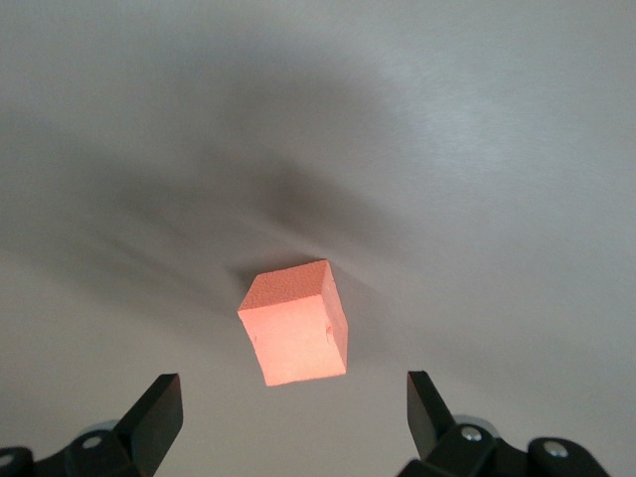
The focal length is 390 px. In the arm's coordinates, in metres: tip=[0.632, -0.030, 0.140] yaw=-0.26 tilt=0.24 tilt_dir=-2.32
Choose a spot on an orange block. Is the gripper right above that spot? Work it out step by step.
Orange block: at (290, 312)
Spot straight below the gripper: (318, 287)
Error right in the picture ~ -0.017 m
Error up in the picture ~ -0.014 m
Picture right, in the arm's axes = (cos(yaw), sin(yaw)) = (cos(-0.26), sin(-0.26)) = (0.966, -0.257)
Picture up, in the arm's axes = (-sin(yaw), cos(yaw)) = (0.257, 0.966)
Move = error right * picture right + error up * picture up = -0.017 * (0.966, -0.257) + (-0.014) * (0.257, 0.966) = (-0.020, -0.009) m
New position = tip + move = (0.632, -0.030) + (-0.020, -0.009) = (0.612, -0.039) m
Distance to move = sqrt((-0.020)**2 + (-0.009)**2) = 0.022 m
Lined up (within 0.02 m)? 0.022 >= 0.02, so no
